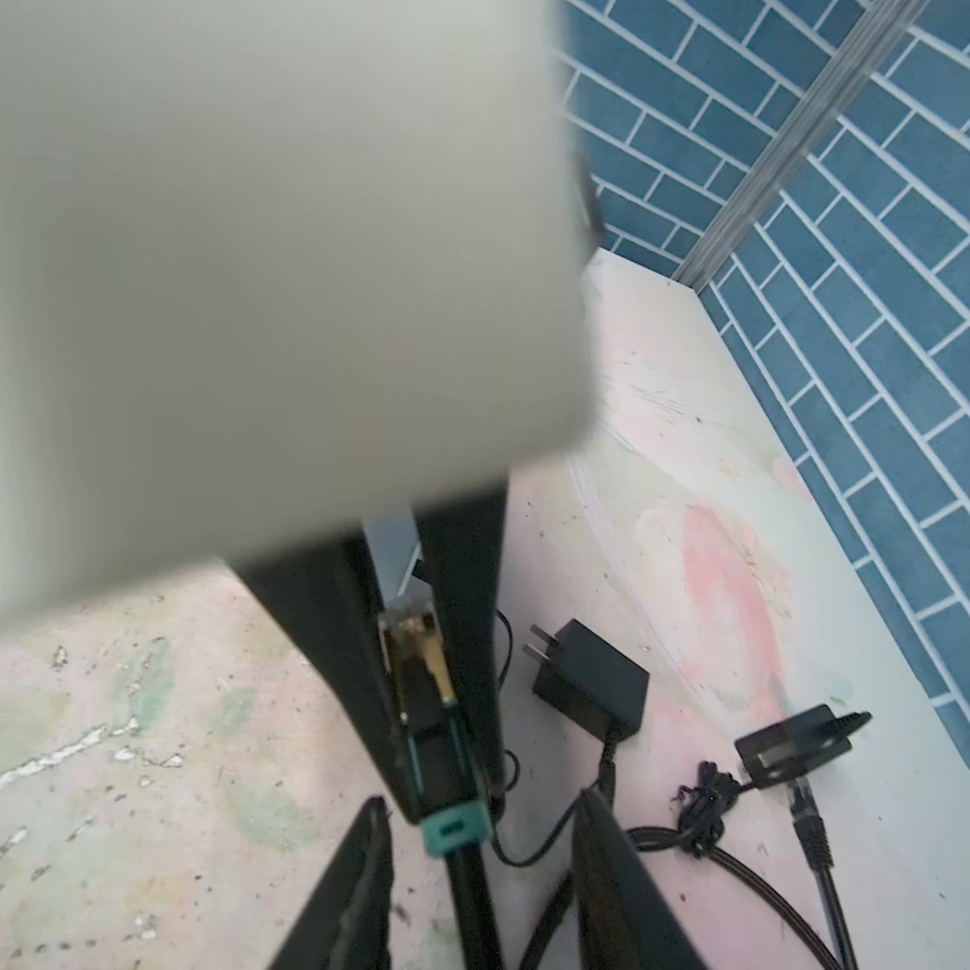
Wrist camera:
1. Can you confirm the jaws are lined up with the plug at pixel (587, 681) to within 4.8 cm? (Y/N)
N
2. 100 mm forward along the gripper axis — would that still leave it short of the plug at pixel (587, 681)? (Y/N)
Y
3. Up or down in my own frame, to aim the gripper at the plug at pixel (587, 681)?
down
